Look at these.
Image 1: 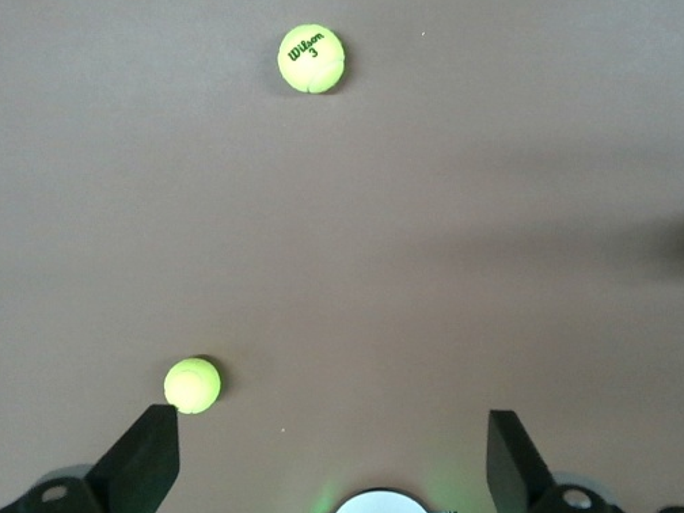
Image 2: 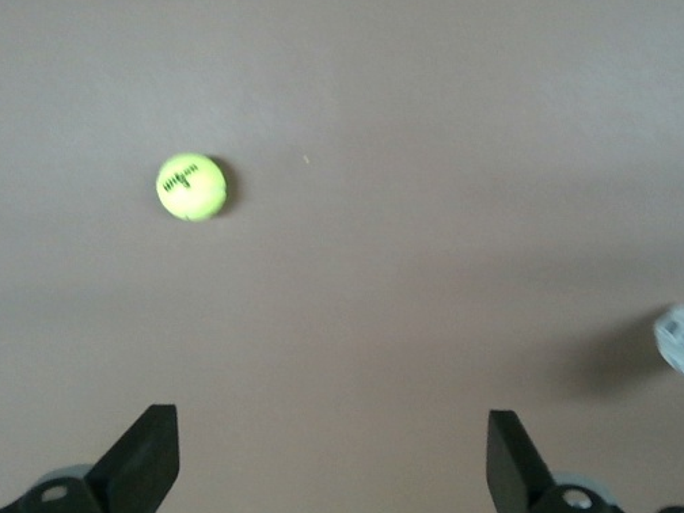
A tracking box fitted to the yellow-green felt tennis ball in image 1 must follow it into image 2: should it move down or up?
up
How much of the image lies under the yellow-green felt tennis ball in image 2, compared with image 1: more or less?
more
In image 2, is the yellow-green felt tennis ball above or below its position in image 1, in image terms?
above
